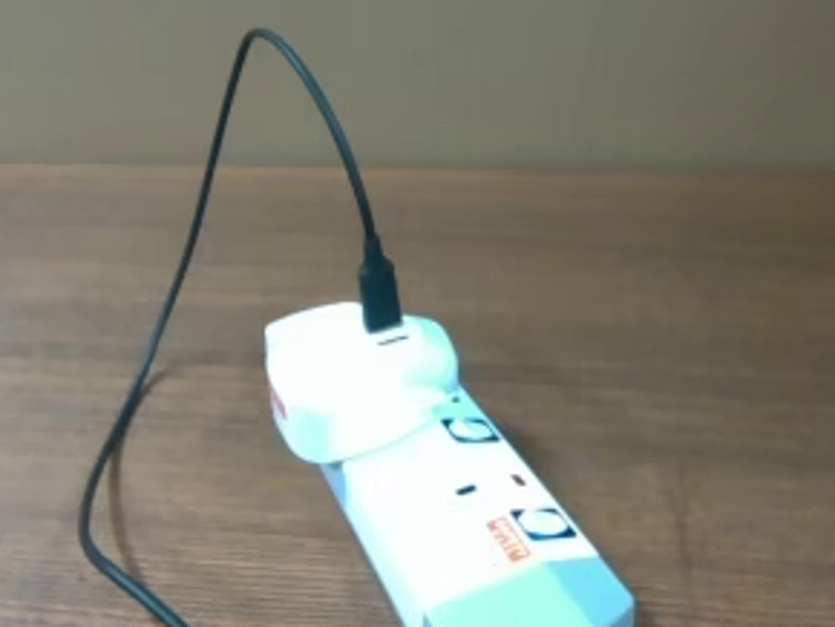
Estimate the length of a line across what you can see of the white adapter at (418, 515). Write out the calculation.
Physical span ~ 6.4 cm
Edge pixels: (365, 548), (517, 456)
Apparent span = sqrt((517 - 365)**2 + (548 - 456)**2) = 178 px
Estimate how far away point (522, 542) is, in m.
0.307
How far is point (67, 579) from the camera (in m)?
0.327
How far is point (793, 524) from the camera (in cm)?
34.3
